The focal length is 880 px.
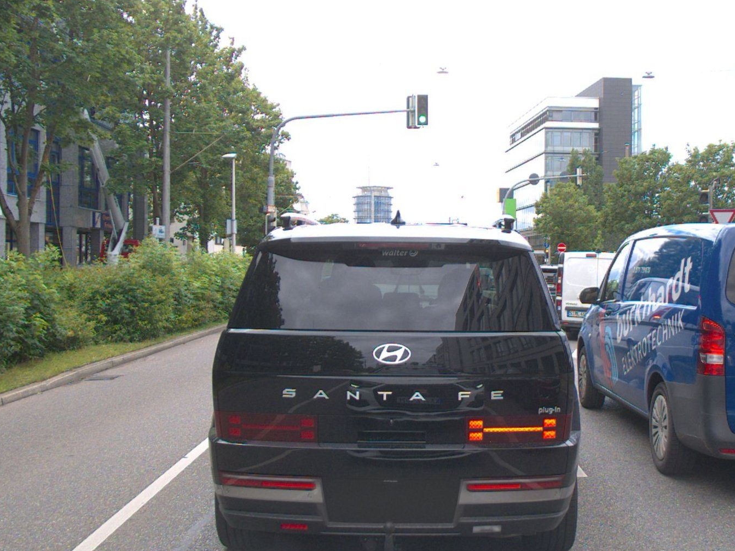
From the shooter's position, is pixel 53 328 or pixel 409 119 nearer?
pixel 53 328

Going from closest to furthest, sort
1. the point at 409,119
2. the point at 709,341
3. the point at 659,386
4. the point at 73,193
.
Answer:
the point at 709,341 → the point at 659,386 → the point at 409,119 → the point at 73,193

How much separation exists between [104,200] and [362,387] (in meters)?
44.4

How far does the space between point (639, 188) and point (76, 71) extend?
45524 mm

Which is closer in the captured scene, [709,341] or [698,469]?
[709,341]

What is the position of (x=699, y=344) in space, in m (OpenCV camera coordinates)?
(2.29, 0.46, 5.98)

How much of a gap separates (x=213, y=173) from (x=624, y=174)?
104ft

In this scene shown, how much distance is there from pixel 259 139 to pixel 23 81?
23.0 metres

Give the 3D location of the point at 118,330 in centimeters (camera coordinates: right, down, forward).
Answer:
(-462, 98, 1682)

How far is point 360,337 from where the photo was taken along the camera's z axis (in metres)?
3.89

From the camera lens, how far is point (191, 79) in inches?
1748

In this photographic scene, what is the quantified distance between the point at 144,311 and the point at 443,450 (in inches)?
544

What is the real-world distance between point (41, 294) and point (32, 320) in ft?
2.08

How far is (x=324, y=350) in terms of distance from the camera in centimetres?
379

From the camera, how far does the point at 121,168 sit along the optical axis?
4273 centimetres

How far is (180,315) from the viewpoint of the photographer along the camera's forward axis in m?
19.3

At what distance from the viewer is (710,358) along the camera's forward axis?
18.9ft

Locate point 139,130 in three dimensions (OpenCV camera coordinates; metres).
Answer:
(-11.26, -6.87, 44.73)

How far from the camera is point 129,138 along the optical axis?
127 ft

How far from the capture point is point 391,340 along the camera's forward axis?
381cm

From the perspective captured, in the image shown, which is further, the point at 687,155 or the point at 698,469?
the point at 687,155

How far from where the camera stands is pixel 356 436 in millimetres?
3769

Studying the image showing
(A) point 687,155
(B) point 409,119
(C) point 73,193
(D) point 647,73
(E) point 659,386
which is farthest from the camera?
(A) point 687,155
